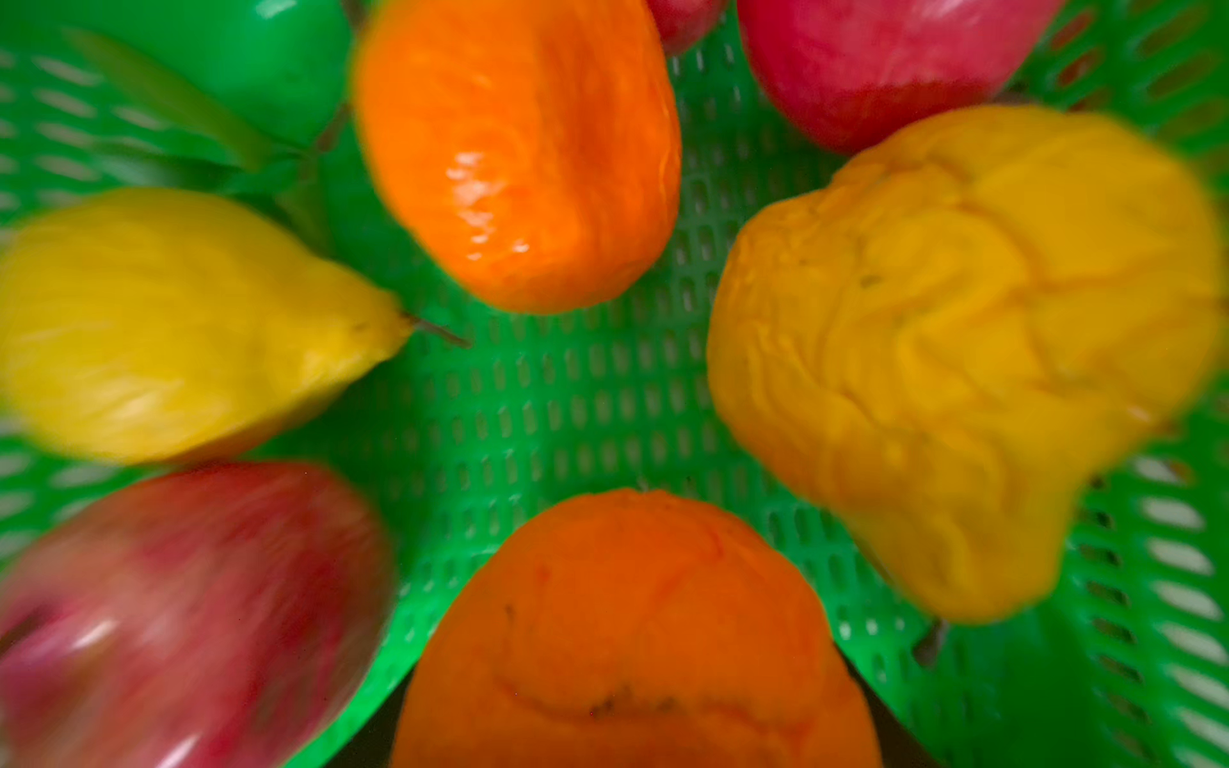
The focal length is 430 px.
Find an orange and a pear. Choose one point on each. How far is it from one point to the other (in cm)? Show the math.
Orange: at (519, 152), depth ~ 6.6 cm
Pear: at (180, 325), depth ~ 7.4 cm
Gap across the image ~ 6.6 cm
Depth gap = 7.4 - 6.6 = 0.8 cm
Total distance = sqrt(gap across the image**2 + depth gap**2) = sqrt(6.6**2 + 0.8**2) = 6.6 cm
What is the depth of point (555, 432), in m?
0.115
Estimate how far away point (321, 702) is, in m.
0.080
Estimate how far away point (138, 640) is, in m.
0.066
